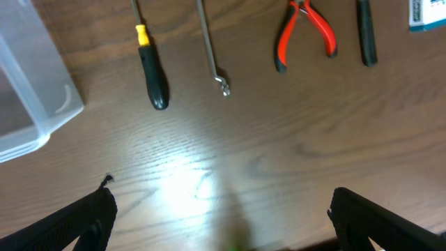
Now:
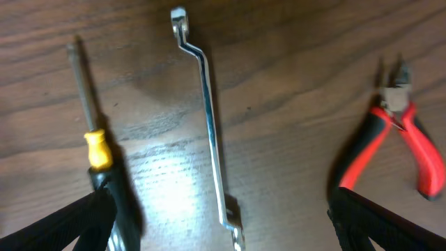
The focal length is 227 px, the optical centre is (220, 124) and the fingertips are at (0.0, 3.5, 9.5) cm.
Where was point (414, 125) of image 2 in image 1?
[310, 7]
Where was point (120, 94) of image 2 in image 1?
[152, 6]
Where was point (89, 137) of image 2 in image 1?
[138, 28]
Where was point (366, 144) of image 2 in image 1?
[288, 23]
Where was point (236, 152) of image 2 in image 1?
[218, 36]
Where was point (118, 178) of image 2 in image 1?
[154, 53]
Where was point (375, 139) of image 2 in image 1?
[292, 18]
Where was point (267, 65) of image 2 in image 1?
out of view
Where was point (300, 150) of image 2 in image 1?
[254, 33]
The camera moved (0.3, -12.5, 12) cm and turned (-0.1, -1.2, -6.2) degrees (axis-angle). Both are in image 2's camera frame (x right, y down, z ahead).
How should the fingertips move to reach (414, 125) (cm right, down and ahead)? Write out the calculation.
Match in image 1: (310, 7)
Lens distortion: small
With the camera's turn undone = (310, 7) rotated by (0.1, 1.2, 6.2) degrees = (328, 16)
Disparity in y = 16 − 125 = -109 px
Pixels from centre = 16 − 124 = -108 px
Depth = (focal length × move down − pixels from centre × move ahead) ÷ disparity = (227 × (-12.5) − (-108) × 12) ÷ (-109) = (-2837.5 − (-1296)) ÷ (-109) = -1541.5 ÷ (-109) = 14.1 cm
Right of the camera ≈ 12.2 cm
Down from the camera ≈ 0.0 cm
Offset = (right, down, depth) − fingertips = (12.2, 0.0, 14.1) − (0.0, 3.5, 9.5) = (12.2, -3.5, 4.6) cm
Between the fingers? no
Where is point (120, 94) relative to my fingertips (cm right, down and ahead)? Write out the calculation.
Match in image 1: (152, 6)
Lens distortion: small
With the camera's turn undone = (152, 6) rotated by (0.1, 1.2, 6.2) degrees = (170, 0)
Disparity in y = 0 − 94 = -94 px
Pixels from centre = 0 − 124 = -124 px
Depth = (focal length × move down − pixels from centre × move ahead) ÷ disparity = (227 × (-12.5) − (-124) × 12) ÷ (-94) = (-2837.5 − (-1488)) ÷ (-94) = -1349.5 ÷ (-94) = 14.4 cm
Right of the camera = (x − centre x) × depth ÷ focal length = (120 − 220) × 14.4 ÷ 227 = -6.3 cm
Down from the camera = (y − centre y) × depth ÷ focal length = (94 − 124) × 14.4 ÷ 227 = -1.9 cm
Offset = (right, down, depth) − fingertips = (-6.3, -1.9, 14.4) − (0.0, 3.5, 9.5) = (-6.3, -5.4, 4.9) cm
Between the fingers? no
